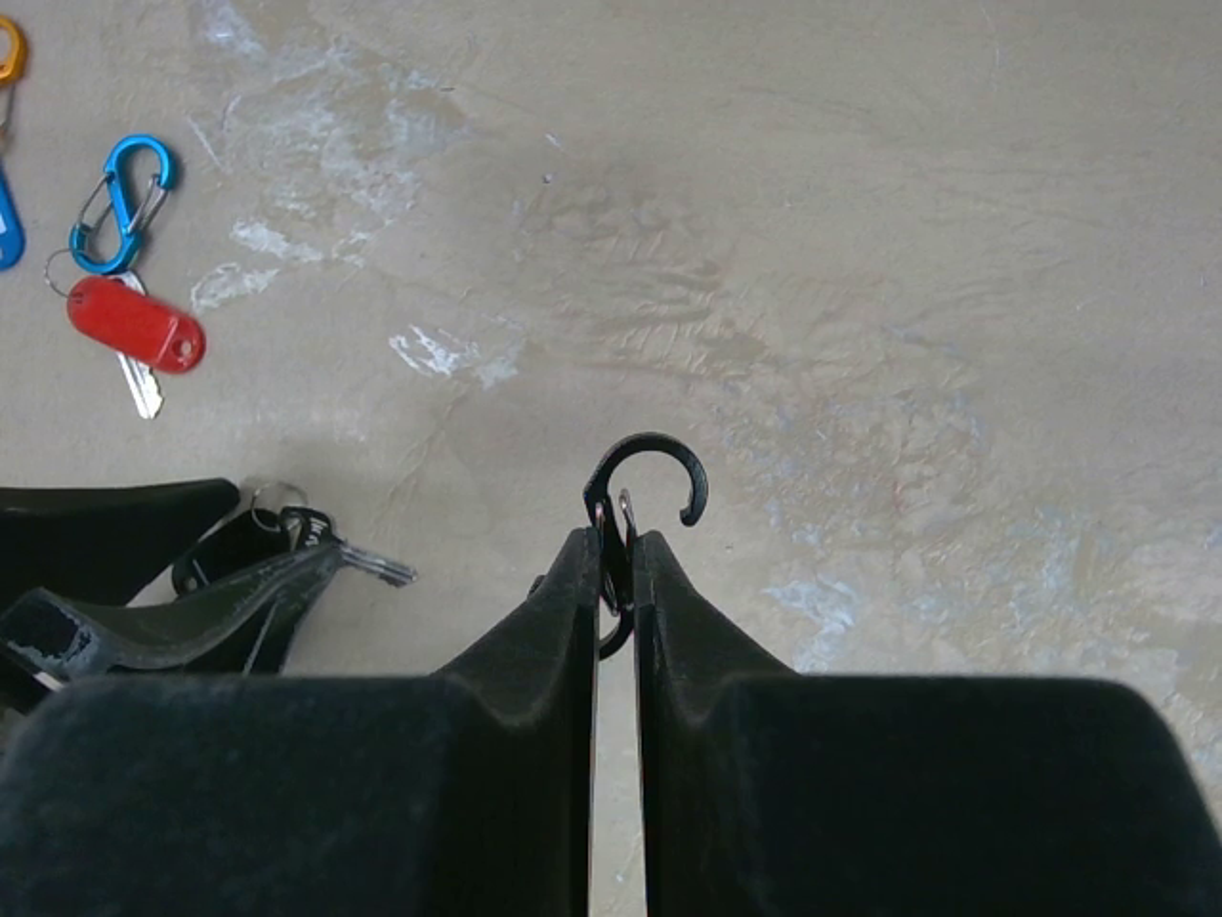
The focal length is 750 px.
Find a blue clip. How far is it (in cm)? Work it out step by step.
Position in the image: (128, 218)
Endpoints: (87, 271), (157, 140)
Span in the image = √((157 − 87)² + (271 − 140)²) = 149 px
Physical span ≈ 5.2 cm
Distance = focal length × physical span ÷ span in the image = 750 × 5.2 ÷ 149 = 26.2 cm
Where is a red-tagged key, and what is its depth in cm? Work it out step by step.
Position in the image: (125, 319)
Endpoints: (71, 294), (200, 355)
Span in the image = √((200 − 71)² + (355 − 294)²) = 143 px
Physical span ≈ 5.0 cm
Distance = focal length × physical span ÷ span in the image = 750 × 5.0 ÷ 143 = 26.2 cm
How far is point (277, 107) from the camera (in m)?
0.259
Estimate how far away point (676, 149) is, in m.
0.252
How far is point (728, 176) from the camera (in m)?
0.251
